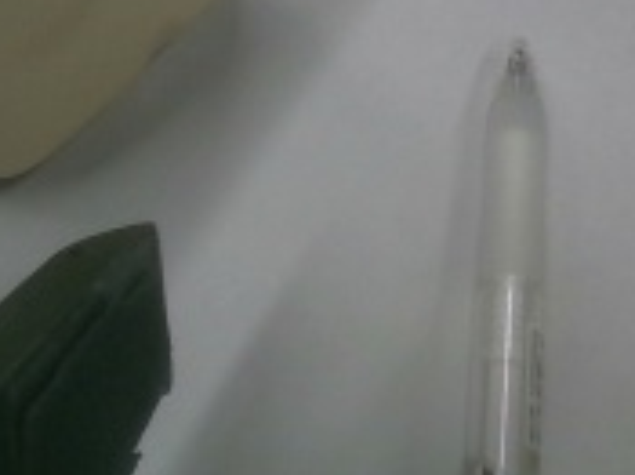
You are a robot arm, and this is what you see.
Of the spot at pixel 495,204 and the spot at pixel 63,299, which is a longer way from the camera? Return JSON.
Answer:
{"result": "spot at pixel 495,204"}
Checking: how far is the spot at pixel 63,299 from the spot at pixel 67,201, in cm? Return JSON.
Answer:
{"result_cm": 7.4}
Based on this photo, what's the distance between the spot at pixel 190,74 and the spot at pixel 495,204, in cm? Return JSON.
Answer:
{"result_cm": 6.6}
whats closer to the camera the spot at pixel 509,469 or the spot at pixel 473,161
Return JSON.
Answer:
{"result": "spot at pixel 509,469"}
